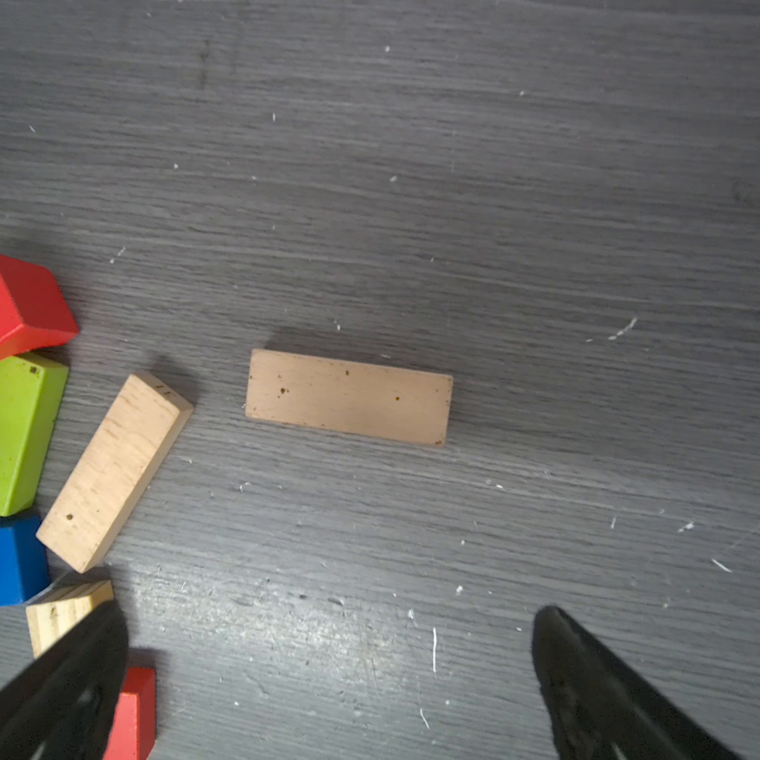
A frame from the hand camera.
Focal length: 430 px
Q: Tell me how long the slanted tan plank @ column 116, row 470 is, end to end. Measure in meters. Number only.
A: 0.078
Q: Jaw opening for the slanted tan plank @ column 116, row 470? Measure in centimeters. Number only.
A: 2.7
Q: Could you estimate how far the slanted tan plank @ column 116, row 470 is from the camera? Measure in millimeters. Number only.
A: 166
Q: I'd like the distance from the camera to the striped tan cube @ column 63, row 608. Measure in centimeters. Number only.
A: 17.0
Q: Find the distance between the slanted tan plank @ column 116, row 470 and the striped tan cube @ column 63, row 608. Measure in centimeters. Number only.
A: 5.7
